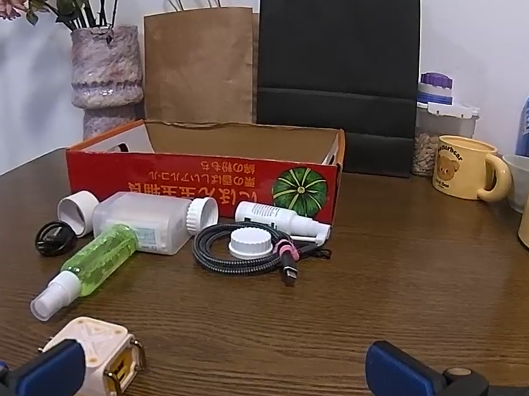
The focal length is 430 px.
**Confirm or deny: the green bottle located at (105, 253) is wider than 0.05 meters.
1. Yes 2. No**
2.

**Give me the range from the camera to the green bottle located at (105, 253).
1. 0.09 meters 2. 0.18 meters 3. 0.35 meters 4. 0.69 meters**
3.

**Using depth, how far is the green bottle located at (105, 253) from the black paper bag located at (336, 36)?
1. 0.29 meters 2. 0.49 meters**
2.

